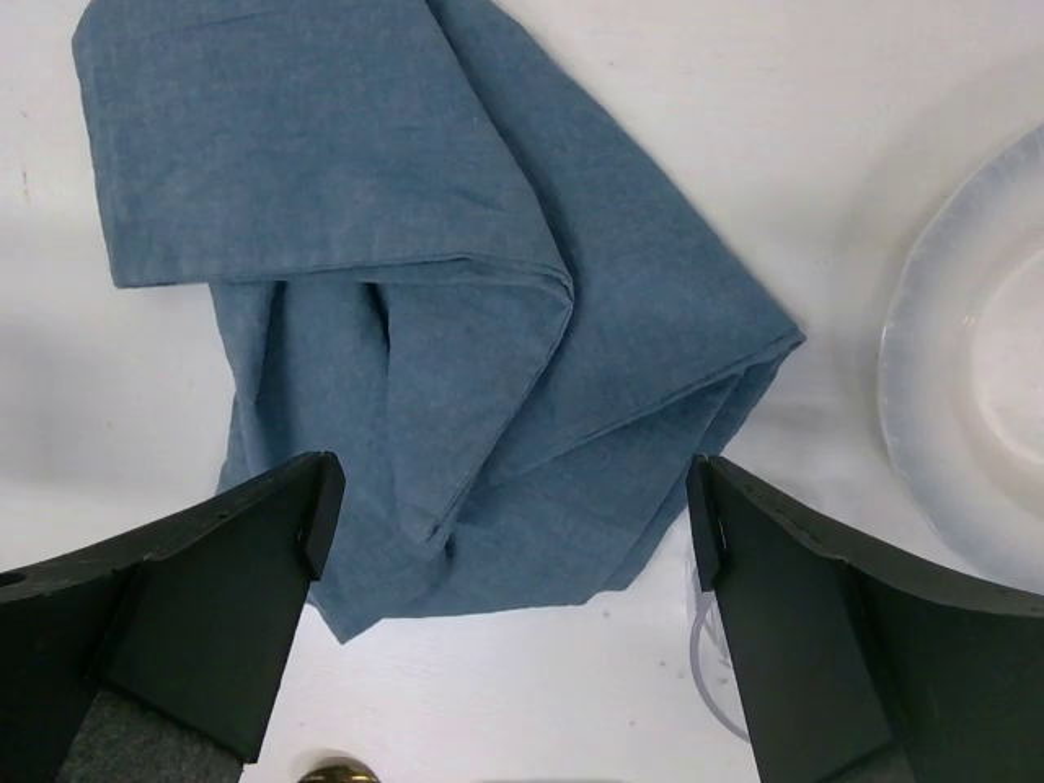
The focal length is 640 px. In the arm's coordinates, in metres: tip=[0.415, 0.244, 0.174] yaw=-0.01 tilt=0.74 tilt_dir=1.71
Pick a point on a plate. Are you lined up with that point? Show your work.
Plate: at (963, 341)
Where the gripper would land, going straight down: (564, 389)
Gap right in the picture ≈ 0.164 m
Gap up in the picture ≈ 0.022 m
Picture right, in the arm's axes = (cos(yaw), sin(yaw)) = (cos(-0.01), sin(-0.01)) = (1.000, -0.010)
Picture up, in the arm's axes = (-sin(yaw), cos(yaw)) = (0.010, 1.000)
Move = gap right × picture right + gap up × picture up = 0.164 × (1.000, -0.010) + 0.022 × (0.010, 1.000) = (0.164, 0.020) m
Target = tip + move = (0.415, 0.244) + (0.164, 0.020) = (0.579, 0.264) m
Distance to move = √(0.164² + 0.020²) = 0.165 m
Lined up (within 0.02 m)? 0.165 ≥ 0.02, so no
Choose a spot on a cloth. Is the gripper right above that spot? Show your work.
Cloth: at (473, 300)
Where the gripper would land, going straight down: (564, 389)
Gap right in the picture ≈ -0.037 m
Gap up in the picture ≈ 0.037 m
Picture right, in the arm's axes = (cos(yaw), sin(yaw)) = (cos(-0.01), sin(-0.01)) = (1.000, -0.010)
Picture up, in the arm's axes = (-sin(yaw), cos(yaw)) = (0.010, 1.000)
Move = gap right × picture right + gap up × picture up = -0.037 × (1.000, -0.010) + 0.037 × (0.010, 1.000) = (-0.037, 0.037) m
Target = tip + move = (0.415, 0.244) + (-0.037, 0.037) = (0.378, 0.281) m
Distance to move = √((-0.037)² + 0.037²) = 0.052 m
Lined up (within 0.02 m)? 0.052 ≥ 0.02, so no
